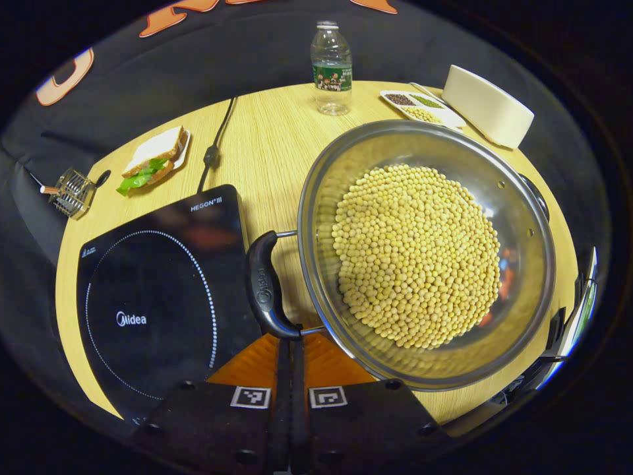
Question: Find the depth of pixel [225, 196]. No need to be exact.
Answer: ~7 inches

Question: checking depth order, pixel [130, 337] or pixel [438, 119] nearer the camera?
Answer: Pixel [130, 337]

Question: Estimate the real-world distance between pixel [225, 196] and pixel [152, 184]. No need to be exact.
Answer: ~8 inches

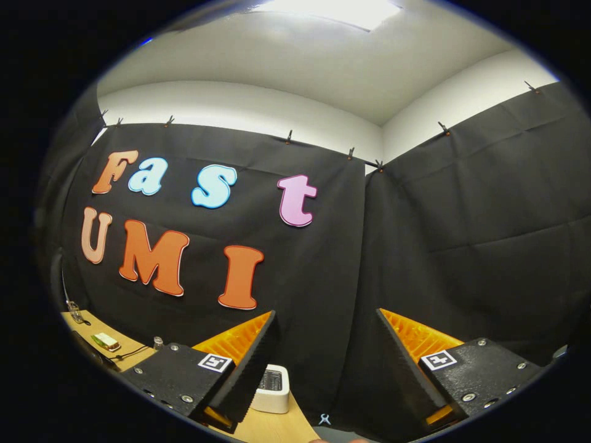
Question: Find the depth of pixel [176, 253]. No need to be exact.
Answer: ~28 inches

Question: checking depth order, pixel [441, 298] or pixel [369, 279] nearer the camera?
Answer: Pixel [441, 298]

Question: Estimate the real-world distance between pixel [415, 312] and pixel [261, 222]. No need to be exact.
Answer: ~27 inches

